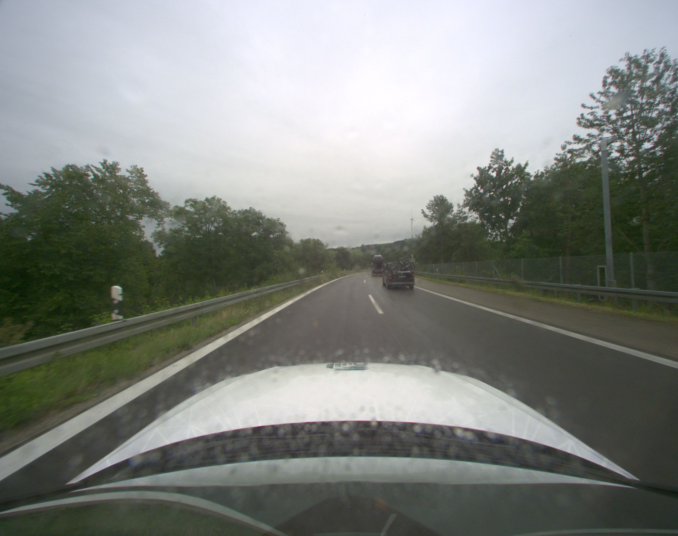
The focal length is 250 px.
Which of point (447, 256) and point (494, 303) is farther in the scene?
point (447, 256)

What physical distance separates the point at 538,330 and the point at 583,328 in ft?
3.75

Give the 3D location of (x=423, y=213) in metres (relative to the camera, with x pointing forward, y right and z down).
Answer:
(38.64, 12.14, -7.92)

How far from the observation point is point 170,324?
580 centimetres

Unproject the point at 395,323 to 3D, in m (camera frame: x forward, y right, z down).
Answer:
(6.74, 1.38, 1.50)

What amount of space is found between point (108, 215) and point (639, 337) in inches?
938

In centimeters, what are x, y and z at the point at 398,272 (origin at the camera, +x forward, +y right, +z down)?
(1650, 357, 37)

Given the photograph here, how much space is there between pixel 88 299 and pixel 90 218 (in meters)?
4.65

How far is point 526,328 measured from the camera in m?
6.17

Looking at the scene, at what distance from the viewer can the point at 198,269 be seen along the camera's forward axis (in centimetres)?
3350

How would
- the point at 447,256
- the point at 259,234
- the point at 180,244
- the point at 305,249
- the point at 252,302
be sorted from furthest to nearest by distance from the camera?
the point at 305,249
the point at 447,256
the point at 259,234
the point at 180,244
the point at 252,302

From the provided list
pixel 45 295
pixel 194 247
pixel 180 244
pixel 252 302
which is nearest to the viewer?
pixel 252 302

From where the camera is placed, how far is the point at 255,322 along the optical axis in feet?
23.2

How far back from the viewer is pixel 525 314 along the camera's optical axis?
311 inches

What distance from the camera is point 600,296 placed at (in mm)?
9980

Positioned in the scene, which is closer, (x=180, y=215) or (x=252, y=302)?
(x=252, y=302)

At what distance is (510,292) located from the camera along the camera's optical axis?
13760 millimetres

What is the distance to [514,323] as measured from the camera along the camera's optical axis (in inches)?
260

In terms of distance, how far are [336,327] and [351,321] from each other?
771 millimetres

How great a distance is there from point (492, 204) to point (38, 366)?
89.9 feet

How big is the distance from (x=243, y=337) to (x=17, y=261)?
16.2 metres

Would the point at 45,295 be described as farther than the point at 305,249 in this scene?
No

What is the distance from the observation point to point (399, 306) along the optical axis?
9500 millimetres
